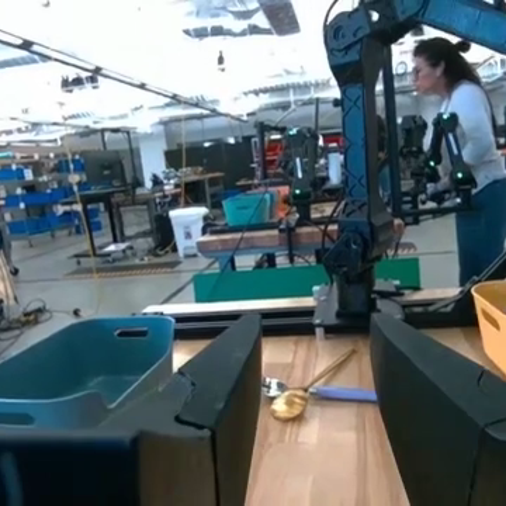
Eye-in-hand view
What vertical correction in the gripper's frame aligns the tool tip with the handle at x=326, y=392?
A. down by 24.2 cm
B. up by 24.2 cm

A. down by 24.2 cm

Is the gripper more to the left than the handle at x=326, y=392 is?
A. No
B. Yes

B. Yes

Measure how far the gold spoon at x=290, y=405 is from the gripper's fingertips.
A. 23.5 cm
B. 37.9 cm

B. 37.9 cm

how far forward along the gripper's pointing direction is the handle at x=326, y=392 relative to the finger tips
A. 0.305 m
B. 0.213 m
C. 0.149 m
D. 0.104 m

A. 0.305 m

